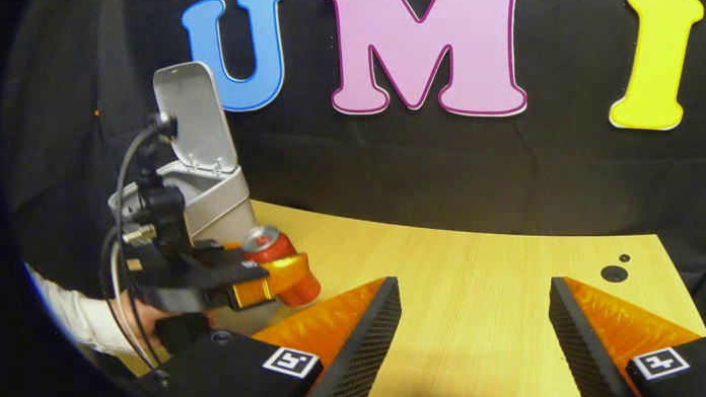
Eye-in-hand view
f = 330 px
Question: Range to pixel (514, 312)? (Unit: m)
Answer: ~0.45 metres

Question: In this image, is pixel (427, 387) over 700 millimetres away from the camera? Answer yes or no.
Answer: No

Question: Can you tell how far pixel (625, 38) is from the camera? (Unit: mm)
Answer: ~299 millimetres

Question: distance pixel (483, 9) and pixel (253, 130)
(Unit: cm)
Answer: ~58 centimetres

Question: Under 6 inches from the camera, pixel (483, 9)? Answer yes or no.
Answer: No

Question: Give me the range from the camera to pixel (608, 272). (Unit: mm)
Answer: ~455 millimetres

